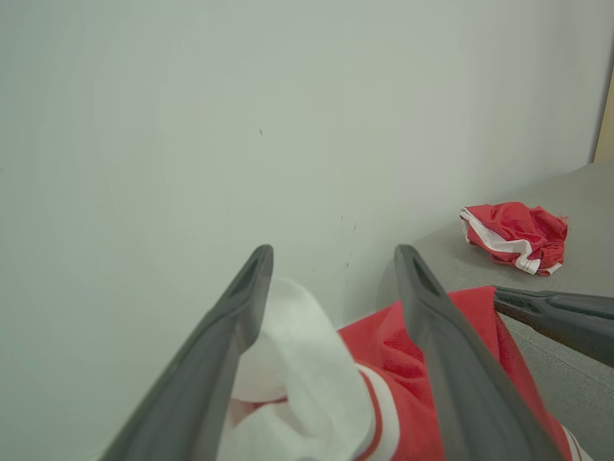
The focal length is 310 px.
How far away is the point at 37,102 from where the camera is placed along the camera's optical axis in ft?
1.401

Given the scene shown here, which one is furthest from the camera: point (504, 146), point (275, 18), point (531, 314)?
point (504, 146)

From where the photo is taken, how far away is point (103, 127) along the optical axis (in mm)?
469

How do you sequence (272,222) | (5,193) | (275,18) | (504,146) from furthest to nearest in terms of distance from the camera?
(504,146) → (272,222) → (275,18) → (5,193)

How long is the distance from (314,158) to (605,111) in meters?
1.265

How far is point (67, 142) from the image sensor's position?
0.455m

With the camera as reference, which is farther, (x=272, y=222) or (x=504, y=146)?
(x=504, y=146)

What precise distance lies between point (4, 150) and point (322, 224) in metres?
0.521

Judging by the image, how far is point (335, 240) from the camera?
0.718m

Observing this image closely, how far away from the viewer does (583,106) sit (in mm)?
1066

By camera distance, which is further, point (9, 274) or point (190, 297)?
point (190, 297)

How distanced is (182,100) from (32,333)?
440 millimetres

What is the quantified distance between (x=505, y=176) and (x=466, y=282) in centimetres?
65.5

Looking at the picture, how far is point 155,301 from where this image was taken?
57.3 centimetres

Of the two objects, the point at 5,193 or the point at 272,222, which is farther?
the point at 272,222

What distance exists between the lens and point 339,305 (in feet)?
2.565

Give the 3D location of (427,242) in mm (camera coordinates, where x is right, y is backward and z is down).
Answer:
(259, -636, 24)

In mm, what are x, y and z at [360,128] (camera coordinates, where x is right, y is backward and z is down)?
(117, -662, -219)

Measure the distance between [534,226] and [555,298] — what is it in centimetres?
38.5

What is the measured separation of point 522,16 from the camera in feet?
2.512

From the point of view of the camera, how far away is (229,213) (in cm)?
59.0

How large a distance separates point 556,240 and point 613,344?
409 mm

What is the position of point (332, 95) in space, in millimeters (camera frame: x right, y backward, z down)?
(53, -613, -265)
